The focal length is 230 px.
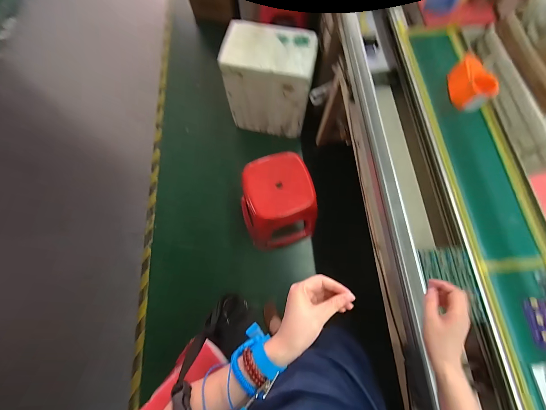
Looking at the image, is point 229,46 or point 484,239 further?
point 229,46

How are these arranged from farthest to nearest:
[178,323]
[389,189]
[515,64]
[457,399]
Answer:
[178,323] → [515,64] → [389,189] → [457,399]

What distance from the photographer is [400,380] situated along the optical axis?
24.78 inches

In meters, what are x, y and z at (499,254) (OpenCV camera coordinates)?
(0.564, 0.124, 0.582)

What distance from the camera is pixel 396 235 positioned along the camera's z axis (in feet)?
1.99

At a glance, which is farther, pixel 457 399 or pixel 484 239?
pixel 484 239

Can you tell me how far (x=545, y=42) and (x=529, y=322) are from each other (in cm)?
74.3

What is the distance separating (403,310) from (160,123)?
1668 millimetres

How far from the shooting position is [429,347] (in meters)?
0.36

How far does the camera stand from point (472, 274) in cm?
57.9

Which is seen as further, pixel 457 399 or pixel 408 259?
pixel 408 259

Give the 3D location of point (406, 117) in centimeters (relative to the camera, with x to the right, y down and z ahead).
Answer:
(45.9, -30.2, 80.4)

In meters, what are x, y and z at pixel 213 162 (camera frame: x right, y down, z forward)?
(-0.362, -0.255, 1.422)

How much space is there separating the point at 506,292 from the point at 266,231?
837 millimetres

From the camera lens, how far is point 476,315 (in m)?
0.56

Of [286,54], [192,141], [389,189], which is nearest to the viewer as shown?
[389,189]

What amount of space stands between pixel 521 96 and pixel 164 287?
167.7 cm

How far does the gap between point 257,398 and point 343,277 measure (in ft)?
3.96

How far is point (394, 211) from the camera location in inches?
24.71

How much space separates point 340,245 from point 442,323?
1.13 meters

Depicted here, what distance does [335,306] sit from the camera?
12.38 inches

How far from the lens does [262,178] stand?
96.5 cm

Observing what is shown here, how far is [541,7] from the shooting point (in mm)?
637
